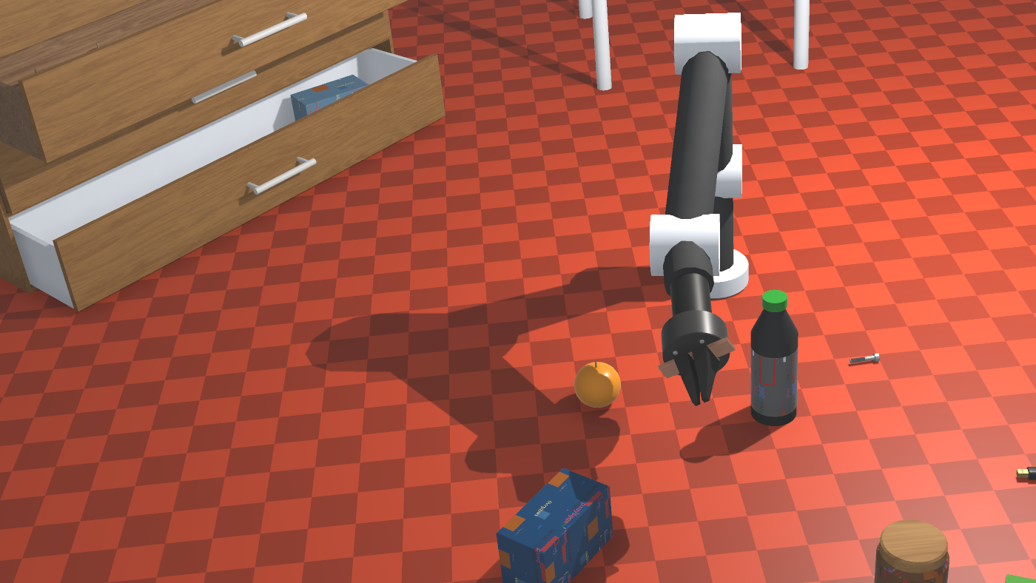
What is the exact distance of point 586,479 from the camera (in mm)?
1564

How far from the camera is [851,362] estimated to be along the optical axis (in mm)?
1823

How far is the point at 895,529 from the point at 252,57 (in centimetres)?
125.9

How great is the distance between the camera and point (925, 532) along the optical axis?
137.1 cm

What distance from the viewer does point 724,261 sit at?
6.496ft

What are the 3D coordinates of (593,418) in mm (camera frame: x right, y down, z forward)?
(98, 164, 1781)

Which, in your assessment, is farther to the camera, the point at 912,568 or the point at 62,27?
the point at 62,27

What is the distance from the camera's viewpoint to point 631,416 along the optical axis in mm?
1778

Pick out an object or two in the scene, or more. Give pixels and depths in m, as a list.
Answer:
- box (556, 531): 1.494 m
- bolt (873, 357): 1.824 m

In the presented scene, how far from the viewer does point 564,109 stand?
2.581 m

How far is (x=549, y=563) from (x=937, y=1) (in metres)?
1.844

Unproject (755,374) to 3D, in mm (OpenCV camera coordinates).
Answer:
(295, 103, 1709)

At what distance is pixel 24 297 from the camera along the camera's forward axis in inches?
85.63

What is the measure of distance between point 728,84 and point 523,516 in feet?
2.093

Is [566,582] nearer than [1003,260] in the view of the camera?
Yes

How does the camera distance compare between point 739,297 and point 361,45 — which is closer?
point 739,297

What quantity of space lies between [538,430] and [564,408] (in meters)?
0.054

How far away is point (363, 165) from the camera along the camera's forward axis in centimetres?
246.1
